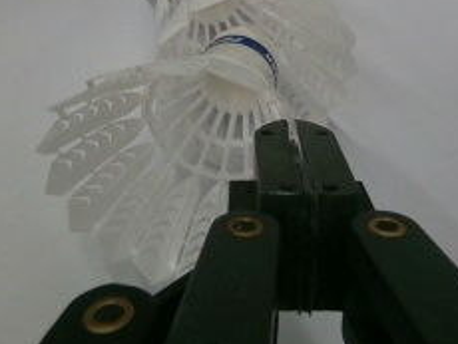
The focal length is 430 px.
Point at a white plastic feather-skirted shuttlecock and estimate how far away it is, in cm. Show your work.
Location: (166, 187)
Endpoints: (75, 230), (267, 53)
Span in the image = √((267 − 75)² + (230 − 53)²) = 261 px
True span ≈ 7.1 cm
Distance from the camera = focal length × true span ÷ span in the image = 430 × 7.1 ÷ 261 = 11.7 cm
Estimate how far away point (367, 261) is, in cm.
6.4
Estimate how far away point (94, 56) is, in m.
0.172
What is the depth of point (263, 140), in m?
0.094
